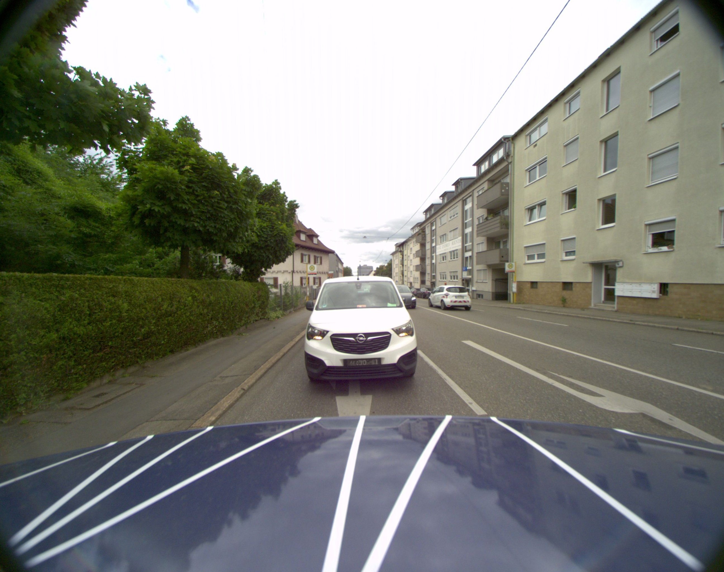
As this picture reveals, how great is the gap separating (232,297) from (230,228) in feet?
8.03

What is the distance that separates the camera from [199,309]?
591cm

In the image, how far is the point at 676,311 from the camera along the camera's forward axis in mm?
10305

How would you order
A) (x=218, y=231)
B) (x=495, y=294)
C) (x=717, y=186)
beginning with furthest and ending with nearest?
(x=495, y=294), (x=717, y=186), (x=218, y=231)

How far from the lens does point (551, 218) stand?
16755 millimetres

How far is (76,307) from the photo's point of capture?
3385 millimetres

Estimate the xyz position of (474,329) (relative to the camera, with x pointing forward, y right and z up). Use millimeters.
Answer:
(8910, 3886, -1431)

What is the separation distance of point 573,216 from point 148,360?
20.2 meters

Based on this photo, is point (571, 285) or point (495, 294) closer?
point (571, 285)

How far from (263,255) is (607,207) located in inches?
721

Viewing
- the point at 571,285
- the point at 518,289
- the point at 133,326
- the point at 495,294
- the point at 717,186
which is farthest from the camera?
the point at 495,294

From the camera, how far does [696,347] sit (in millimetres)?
6496

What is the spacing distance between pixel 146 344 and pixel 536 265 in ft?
70.3

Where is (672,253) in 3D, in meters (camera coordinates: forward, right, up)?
(10.35, 12.60, 1.43)

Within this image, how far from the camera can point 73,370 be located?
11.0 ft

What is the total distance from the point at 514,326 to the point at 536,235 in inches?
465

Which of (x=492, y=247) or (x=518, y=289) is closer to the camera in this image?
(x=518, y=289)

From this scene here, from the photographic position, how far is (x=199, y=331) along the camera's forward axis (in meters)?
5.95

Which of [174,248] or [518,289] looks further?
[518,289]

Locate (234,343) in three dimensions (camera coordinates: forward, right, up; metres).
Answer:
(7.27, -3.70, -1.56)

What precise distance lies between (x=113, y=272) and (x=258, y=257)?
14.2 feet

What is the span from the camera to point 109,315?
3.80 m

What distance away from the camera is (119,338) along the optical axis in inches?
156
